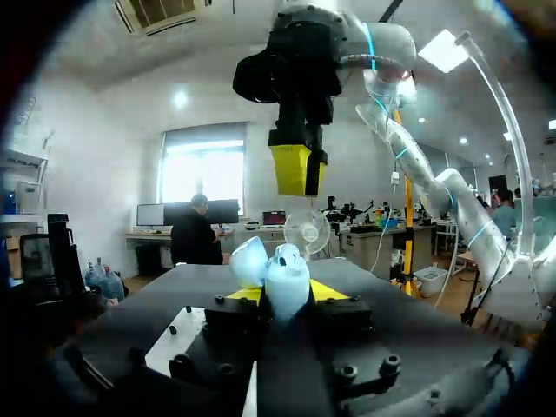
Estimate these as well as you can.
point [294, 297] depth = 9.5cm
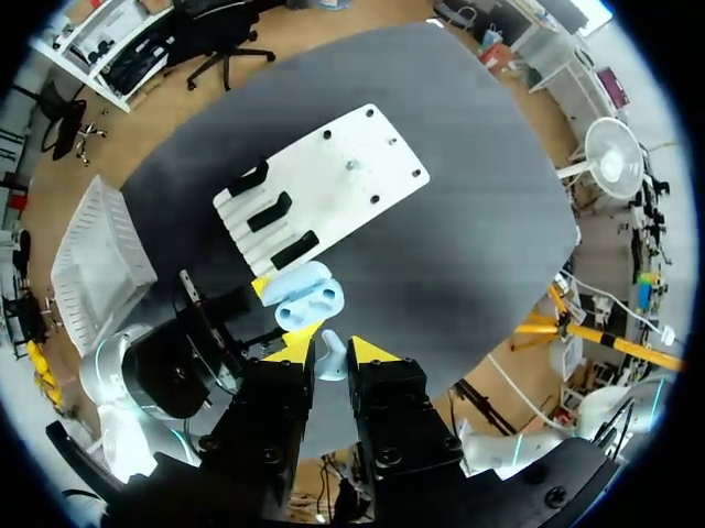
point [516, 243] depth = 34.5cm
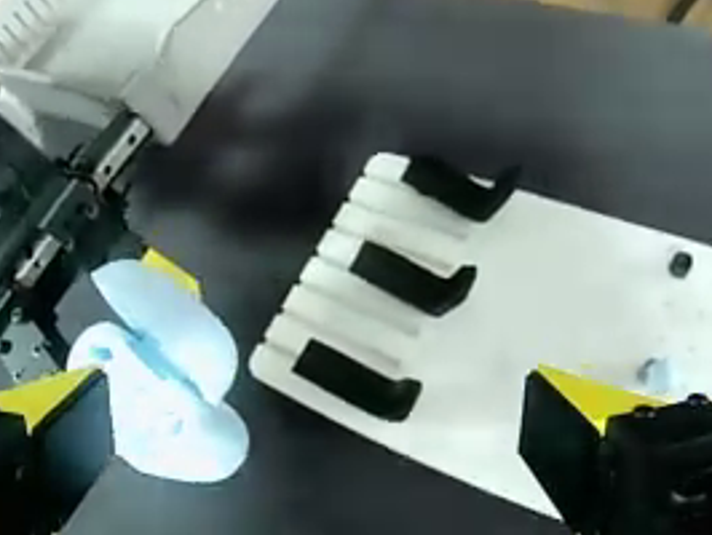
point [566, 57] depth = 36.1cm
